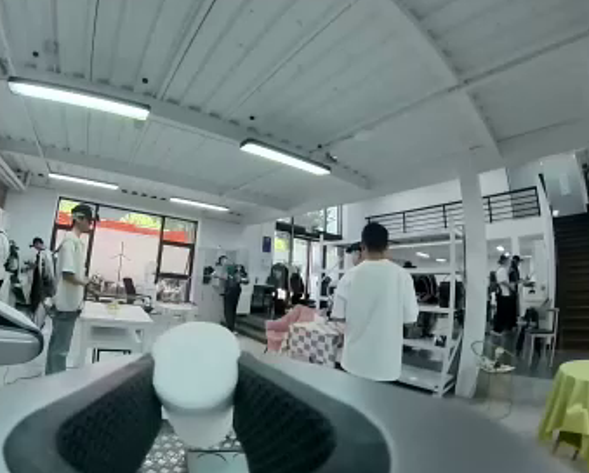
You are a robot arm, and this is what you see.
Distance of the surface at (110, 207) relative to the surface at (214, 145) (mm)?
2495mm
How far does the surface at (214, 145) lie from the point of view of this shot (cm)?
308.2cm
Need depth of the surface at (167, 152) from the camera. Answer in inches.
123.6in
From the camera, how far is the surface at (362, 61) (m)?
1.867m
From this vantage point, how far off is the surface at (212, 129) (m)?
2.406m
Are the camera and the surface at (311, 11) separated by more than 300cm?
no
